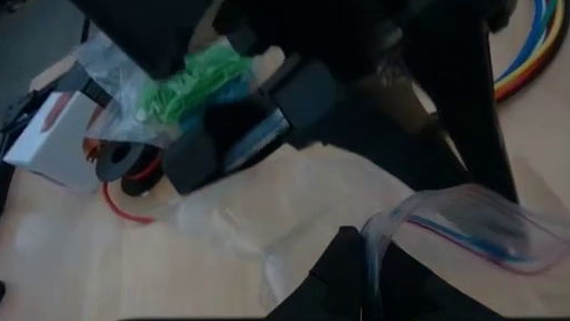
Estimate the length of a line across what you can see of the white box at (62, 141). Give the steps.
Actual size: about 9.5 cm
Opposite edges: (48, 177), (83, 94)
Size in the image = sqrt((83 - 48)^2 + (177 - 94)^2) = 90 px
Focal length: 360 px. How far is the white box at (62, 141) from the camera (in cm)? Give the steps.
Depth = focal length * actual size / size in the image = 360 * 9.5 / 90 = 38.0 cm
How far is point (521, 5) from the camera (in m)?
0.300
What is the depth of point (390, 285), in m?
0.073
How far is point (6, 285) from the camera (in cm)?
39.7
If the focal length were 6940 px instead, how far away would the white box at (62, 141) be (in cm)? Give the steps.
Depth = focal length * actual size / size in the image = 6940 * 9.5 / 90 = 732.6 cm
